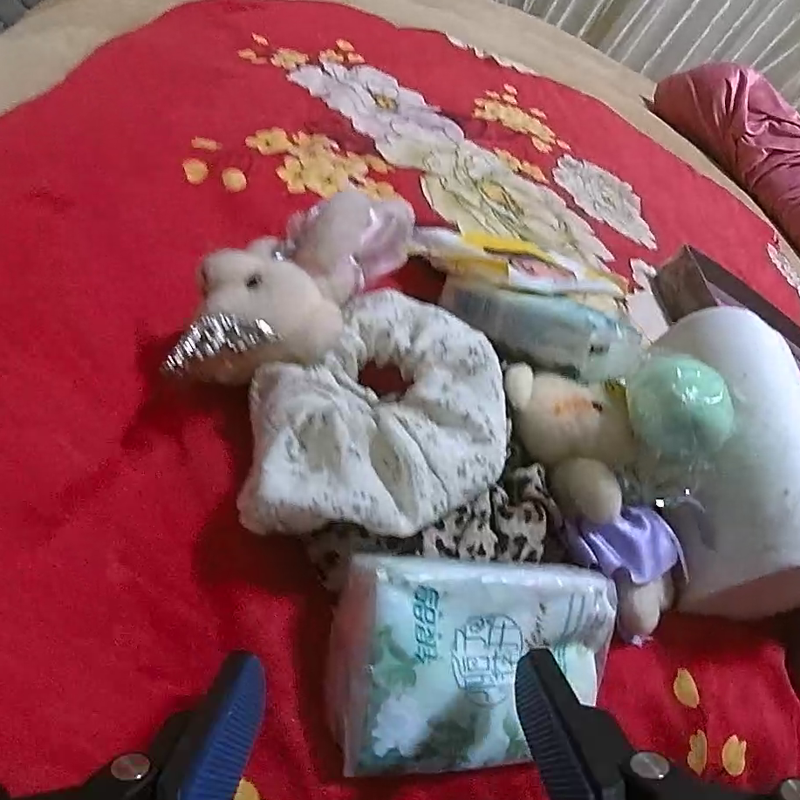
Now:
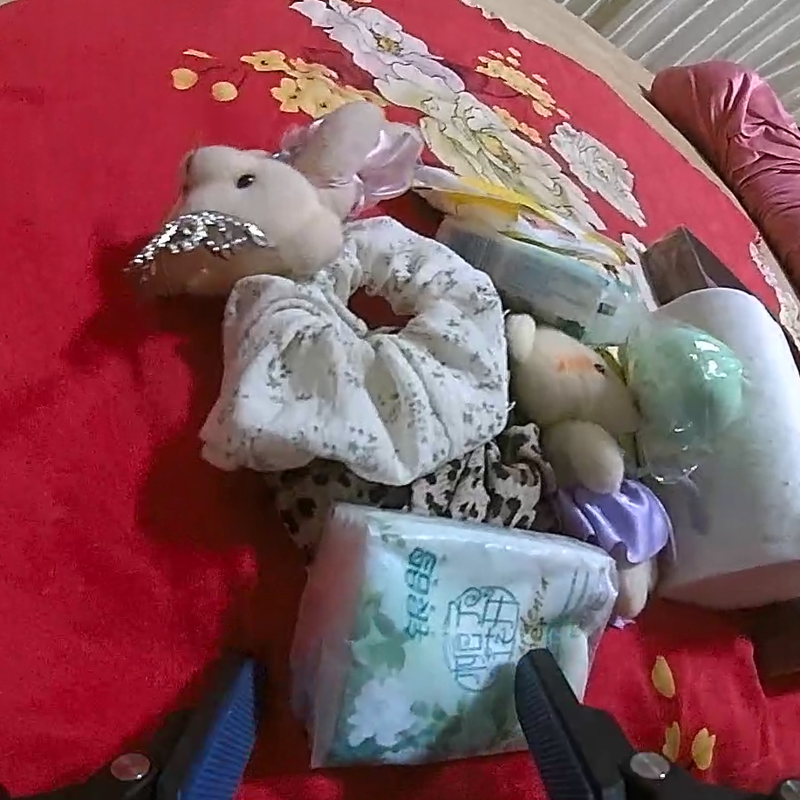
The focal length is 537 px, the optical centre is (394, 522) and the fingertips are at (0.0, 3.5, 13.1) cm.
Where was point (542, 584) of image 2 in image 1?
[540, 609]
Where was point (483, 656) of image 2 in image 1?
[492, 675]
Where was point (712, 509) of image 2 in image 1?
[718, 525]
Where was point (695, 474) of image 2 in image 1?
[699, 493]
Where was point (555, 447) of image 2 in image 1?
[559, 484]
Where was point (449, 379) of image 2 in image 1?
[443, 439]
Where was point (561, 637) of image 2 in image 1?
[567, 655]
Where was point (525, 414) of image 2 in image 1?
[530, 457]
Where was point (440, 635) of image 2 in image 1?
[448, 658]
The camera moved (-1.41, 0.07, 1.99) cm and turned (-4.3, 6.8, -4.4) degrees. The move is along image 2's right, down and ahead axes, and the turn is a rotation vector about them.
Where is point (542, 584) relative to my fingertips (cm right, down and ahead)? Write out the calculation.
In image 1: (540, 609)
Lens distortion: small
Without the rotation = (540, 609) rotated by (4.3, -6.8, 4.4) degrees = (467, 575)
Parallax in x = 467 - 542 = -75 px
Pixels from centre = 467 - 394 = 73 px
Depth = (focal length × move right - pixels from centre × move ahead) / parallax = (537 × (-1.41) - 73 × 1.99) / (-75) = (-757.17 - 145.27) / (-75) = -902.44 / (-75) = 12.0 cm
Right of the camera = (x - centre x) × depth / focal length = (542 - 394) × 12.0 / 537 = 3.3 cm
Down from the camera = (y - centre y) × depth / focal length = (584 - 522) × 12.0 / 537 = 1.4 cm
From the fingertips = (right, down, depth) - fingertips = (3.3, 1.4, 12.0) - (0.0, 3.5, 13.1) = (3.3, -2.1, -1.1) cm
If I closed now, would that point be between the fingertips? no
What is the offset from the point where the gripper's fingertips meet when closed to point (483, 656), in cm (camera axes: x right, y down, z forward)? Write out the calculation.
In image 1: (492, 675)
Lens distortion: small
Without the rotation = (492, 675) rotated by (4.3, -6.8, 4.4) degrees = (416, 635)
Parallax in x = 416 - 483 = -67 px
Pixels from centre = 416 - 394 = 22 px
Depth = (focal length × move right - pixels from centre × move ahead) / parallax = (537 × (-1.41) - 22 × 1.99) / (-67) = (-757.17 - 43.78) / (-67) = -800.95 / (-67) = 12.0 cm
Right of the camera ≈ 2.1 cm
Down from the camera ≈ 3.1 cm
From the fingertips = (right, down, depth) - fingertips = (2.1, 3.1, 12.0) - (0.0, 3.5, 13.1) = (2.1, -0.4, -1.1) cm
If I closed now, would that point be between the fingertips? maybe
